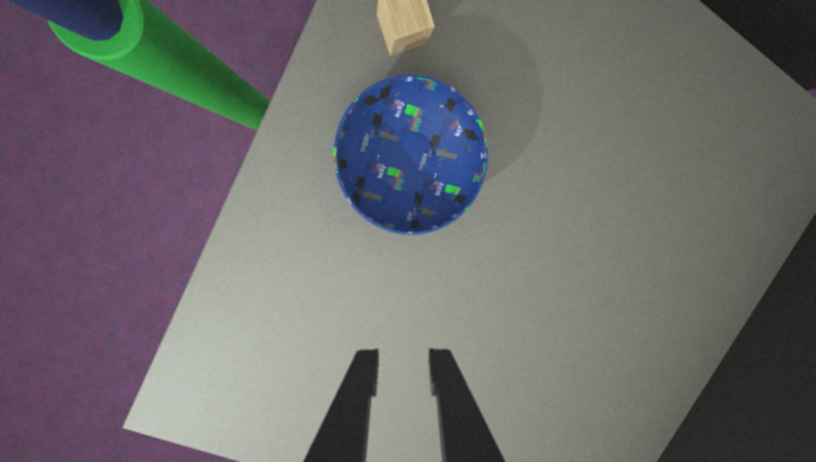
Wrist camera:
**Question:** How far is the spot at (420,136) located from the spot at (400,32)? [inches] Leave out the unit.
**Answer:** 4.6

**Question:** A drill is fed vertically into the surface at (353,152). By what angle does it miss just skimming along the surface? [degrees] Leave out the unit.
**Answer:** 52

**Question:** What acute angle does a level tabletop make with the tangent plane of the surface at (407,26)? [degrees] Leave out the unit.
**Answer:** 0

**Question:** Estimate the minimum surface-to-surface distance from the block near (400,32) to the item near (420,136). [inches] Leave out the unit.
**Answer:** 1.5

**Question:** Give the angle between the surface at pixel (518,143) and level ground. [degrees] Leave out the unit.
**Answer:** 0

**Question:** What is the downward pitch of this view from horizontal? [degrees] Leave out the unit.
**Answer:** 77

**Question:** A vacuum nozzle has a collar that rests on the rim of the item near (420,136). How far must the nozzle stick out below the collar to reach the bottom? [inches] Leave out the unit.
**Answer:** 2.1

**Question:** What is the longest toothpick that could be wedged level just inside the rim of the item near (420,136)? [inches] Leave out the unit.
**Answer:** 6.7

